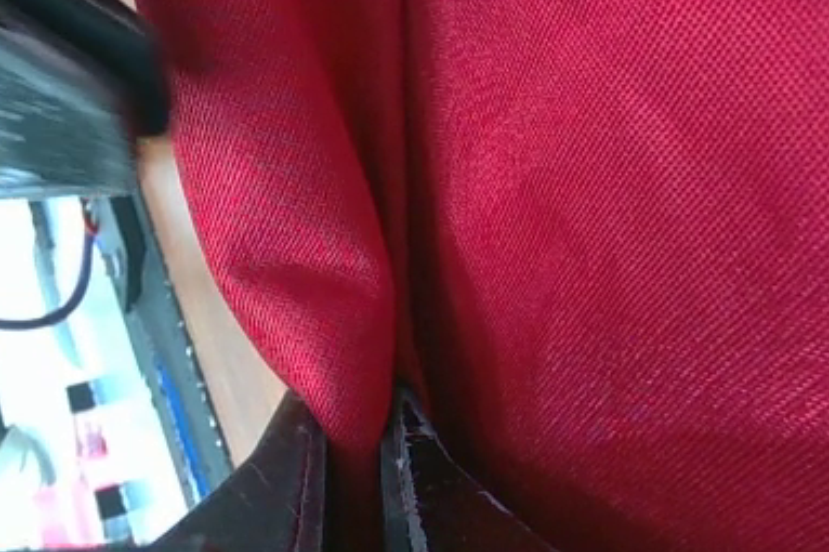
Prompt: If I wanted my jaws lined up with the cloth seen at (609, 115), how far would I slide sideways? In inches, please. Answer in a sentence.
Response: Taken left-right from the claw, the cloth seen at (609, 115) is located 1 inch to the right.

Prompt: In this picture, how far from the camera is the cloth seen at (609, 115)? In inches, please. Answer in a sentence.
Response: In camera coordinates, the cloth seen at (609, 115) has a depth of 3 inches.

